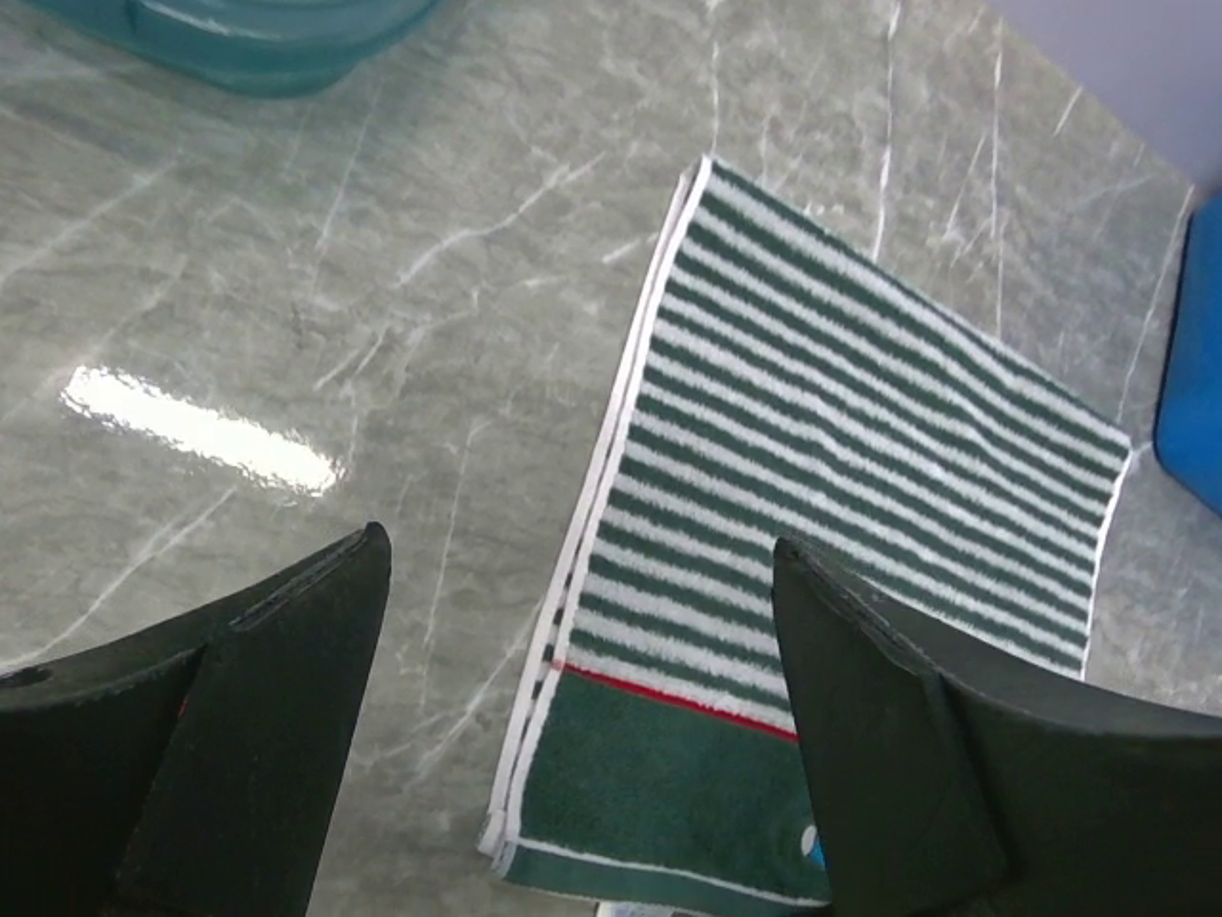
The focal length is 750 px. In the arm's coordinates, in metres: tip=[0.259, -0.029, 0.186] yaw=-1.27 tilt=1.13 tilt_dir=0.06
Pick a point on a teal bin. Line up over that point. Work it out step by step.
Teal bin: pixel (273, 46)
Spot straight below the gripper: (402, 577)
Error right in the image: about -0.066 m
Error up in the image: about 0.161 m
Image right, in the arm's axes = (cos(yaw), sin(yaw)) = (cos(-1.27), sin(-1.27)) = (0.296, -0.955)
Image up, in the arm's axes = (-sin(yaw), cos(yaw)) = (0.955, 0.296)
Move = error right * image right + error up * image up = -0.066 * (0.296, -0.955) + 0.161 * (0.955, 0.296) = (0.134, 0.111) m
New position = tip + move = (0.259, -0.029) + (0.134, 0.111) = (0.393, 0.082) m
Length of the move = sqrt(0.134^2 + 0.111^2) = 0.174 m
Lined up to begin with (within 0.02 m)? 0.174 >= 0.02, so no
